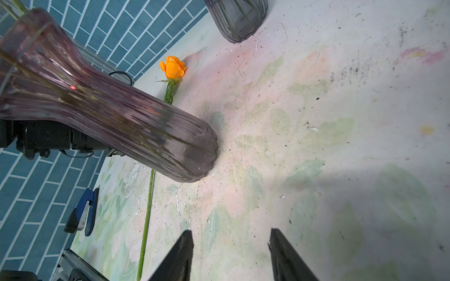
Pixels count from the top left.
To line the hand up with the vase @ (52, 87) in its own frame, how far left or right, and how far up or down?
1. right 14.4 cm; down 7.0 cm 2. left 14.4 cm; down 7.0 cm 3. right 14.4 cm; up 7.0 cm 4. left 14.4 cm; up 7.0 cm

4

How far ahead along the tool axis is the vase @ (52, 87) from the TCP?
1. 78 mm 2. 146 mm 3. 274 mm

1

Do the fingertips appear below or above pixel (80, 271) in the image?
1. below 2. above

2

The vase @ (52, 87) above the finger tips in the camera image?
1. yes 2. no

1

